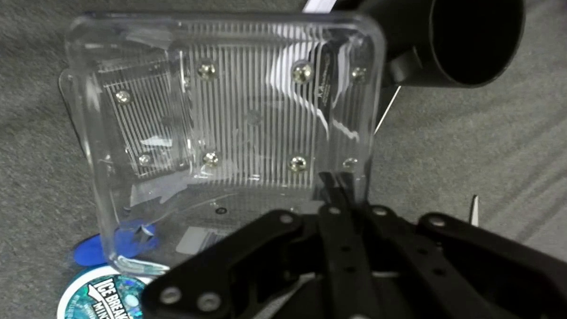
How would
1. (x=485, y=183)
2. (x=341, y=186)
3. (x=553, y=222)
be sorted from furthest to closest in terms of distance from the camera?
(x=553, y=222) → (x=485, y=183) → (x=341, y=186)

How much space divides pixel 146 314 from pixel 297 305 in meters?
0.035

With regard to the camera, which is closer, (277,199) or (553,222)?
(277,199)

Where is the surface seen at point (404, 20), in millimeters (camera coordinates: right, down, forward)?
(76, -89, 221)

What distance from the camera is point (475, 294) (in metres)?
0.078

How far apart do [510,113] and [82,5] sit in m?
0.465

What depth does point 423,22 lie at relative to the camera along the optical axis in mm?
206

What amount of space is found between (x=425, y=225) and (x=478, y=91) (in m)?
0.348

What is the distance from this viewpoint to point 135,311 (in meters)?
0.077

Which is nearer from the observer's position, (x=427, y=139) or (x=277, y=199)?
(x=277, y=199)

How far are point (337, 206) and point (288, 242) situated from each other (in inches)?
1.05

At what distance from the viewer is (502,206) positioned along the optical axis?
46.8cm

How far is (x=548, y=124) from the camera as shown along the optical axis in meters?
0.467

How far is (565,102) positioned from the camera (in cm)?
47.1

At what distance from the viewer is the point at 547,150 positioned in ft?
1.570

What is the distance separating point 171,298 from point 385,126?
0.317 metres

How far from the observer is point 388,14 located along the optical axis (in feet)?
0.775

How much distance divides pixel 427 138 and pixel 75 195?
34.9 cm

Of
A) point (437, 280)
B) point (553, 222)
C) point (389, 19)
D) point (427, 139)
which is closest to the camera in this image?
point (437, 280)

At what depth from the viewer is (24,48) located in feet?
0.768

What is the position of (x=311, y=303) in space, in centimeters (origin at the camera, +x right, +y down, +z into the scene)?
(0.7, 3.5, 8.5)

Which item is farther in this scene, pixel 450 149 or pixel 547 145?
pixel 547 145

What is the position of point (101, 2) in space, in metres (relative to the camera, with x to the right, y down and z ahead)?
(-0.130, -0.112, 0.245)
